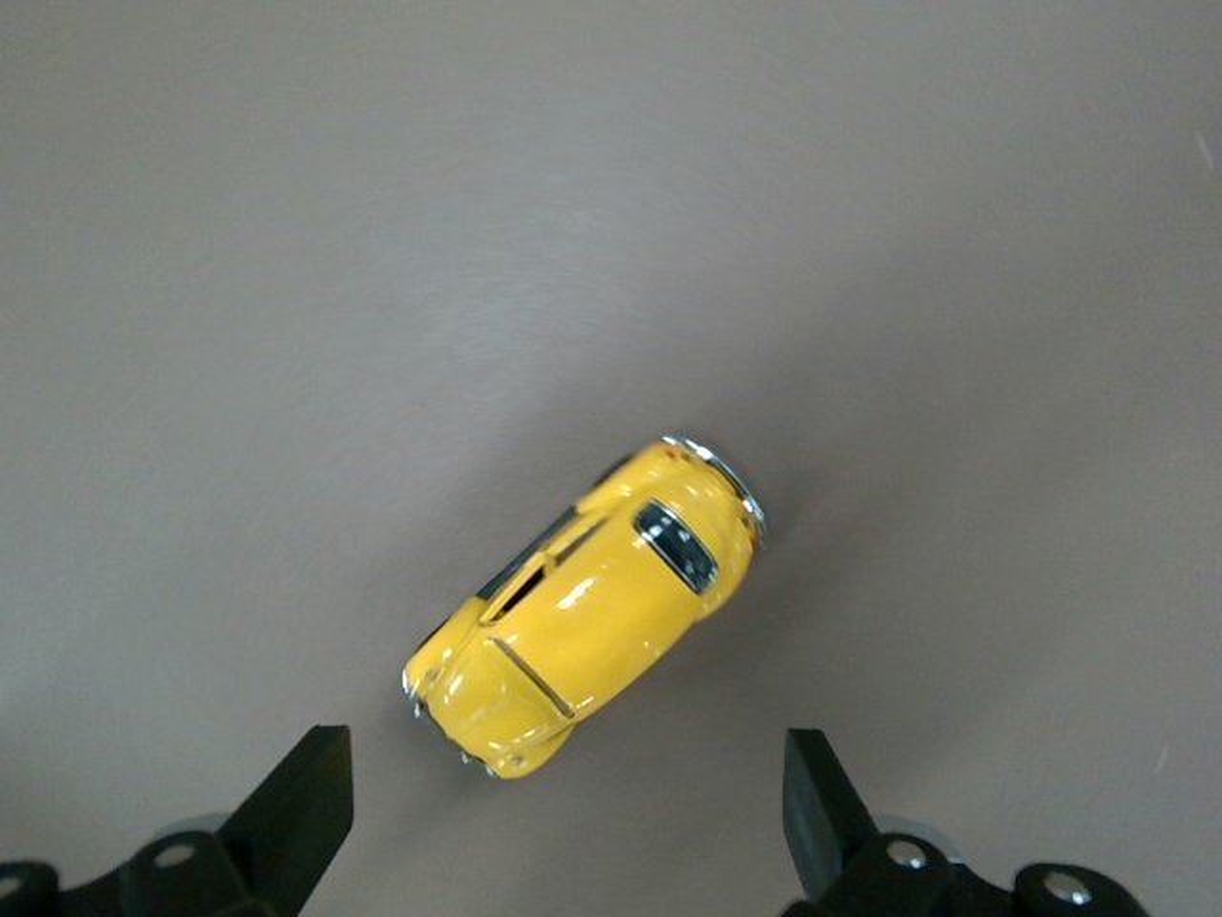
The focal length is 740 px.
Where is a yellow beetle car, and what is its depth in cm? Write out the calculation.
Pixel: (652, 553)
Edges: (449, 736), (734, 473)
Apparent size = sqrt((734 - 449)**2 + (736 - 473)**2) = 388 px
Real size ~ 10.3 cm
Depth = focal length * real size / apparent size = 740 * 10.3 / 388 = 19.6 cm
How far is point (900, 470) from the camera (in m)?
0.214
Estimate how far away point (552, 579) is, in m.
0.186
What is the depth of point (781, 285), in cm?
20.8
